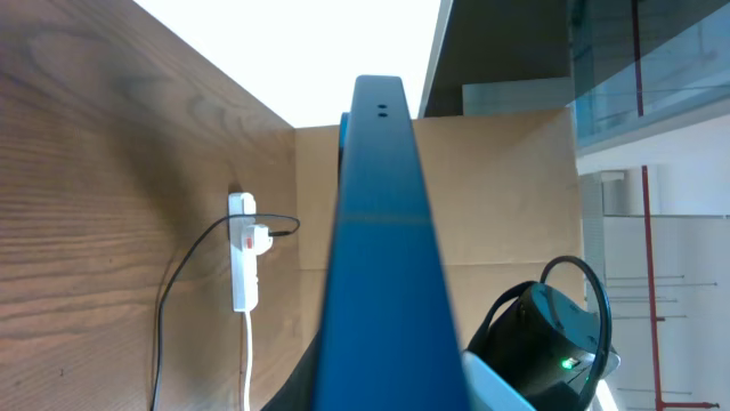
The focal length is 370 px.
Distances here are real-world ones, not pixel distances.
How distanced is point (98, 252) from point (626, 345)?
3443 millimetres

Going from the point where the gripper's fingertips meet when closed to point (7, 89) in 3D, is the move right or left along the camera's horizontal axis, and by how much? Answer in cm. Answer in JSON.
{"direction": "left", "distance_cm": 26.8}

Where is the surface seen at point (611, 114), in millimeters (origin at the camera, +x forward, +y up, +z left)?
(2860, 709, -1898)

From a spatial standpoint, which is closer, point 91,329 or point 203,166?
point 91,329

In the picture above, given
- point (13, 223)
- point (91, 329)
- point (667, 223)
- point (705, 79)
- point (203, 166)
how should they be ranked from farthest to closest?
1. point (667, 223)
2. point (705, 79)
3. point (203, 166)
4. point (91, 329)
5. point (13, 223)

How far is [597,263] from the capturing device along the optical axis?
295.7 cm

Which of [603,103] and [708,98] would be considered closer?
[708,98]

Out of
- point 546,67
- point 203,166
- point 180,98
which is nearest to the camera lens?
point 180,98

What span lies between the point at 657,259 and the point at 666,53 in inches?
58.61

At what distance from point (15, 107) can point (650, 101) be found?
330.8 cm

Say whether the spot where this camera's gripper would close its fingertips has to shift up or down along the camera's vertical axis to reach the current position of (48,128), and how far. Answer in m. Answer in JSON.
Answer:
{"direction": "up", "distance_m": 0.098}

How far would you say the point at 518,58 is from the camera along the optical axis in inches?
36.67

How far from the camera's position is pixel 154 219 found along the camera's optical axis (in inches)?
17.24

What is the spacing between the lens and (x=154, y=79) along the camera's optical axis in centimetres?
44.5

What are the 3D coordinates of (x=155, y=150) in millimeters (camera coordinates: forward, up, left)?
(445, 67, 257)

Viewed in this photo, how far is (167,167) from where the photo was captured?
465mm

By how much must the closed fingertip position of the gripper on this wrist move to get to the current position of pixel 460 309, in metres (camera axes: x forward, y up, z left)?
(0.885, -0.242, -0.244)

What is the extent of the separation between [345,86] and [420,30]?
0.250 metres

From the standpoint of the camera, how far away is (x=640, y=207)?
2.776 m

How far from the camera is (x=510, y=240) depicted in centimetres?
97.0

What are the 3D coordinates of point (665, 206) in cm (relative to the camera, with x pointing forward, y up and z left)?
(271.1, -0.2, -219.8)

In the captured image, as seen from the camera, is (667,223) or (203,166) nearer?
(203,166)

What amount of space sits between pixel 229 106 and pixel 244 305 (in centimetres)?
34.8

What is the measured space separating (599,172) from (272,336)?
3.159 meters

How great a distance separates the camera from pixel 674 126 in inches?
93.01

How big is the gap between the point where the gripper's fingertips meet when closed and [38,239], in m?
0.329

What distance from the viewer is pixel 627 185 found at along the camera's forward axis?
9.463 feet
